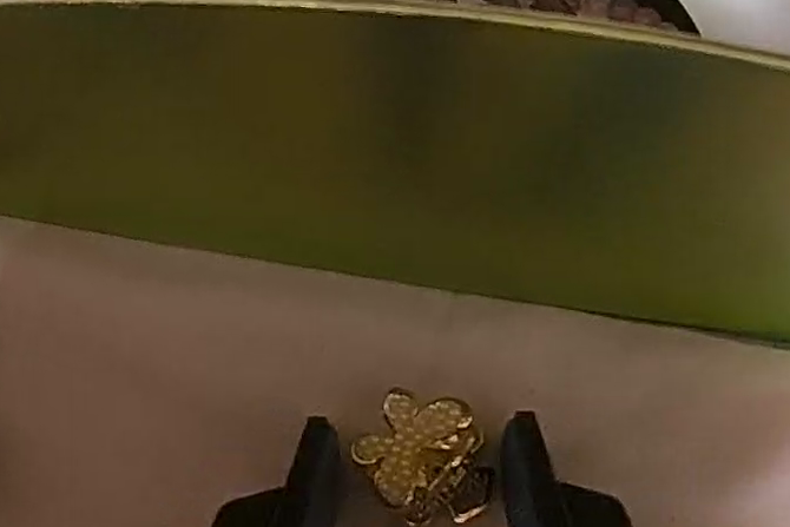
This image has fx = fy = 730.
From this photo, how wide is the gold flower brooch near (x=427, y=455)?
About 2.2 cm.

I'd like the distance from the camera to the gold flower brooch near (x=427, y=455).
About 11.6 cm.

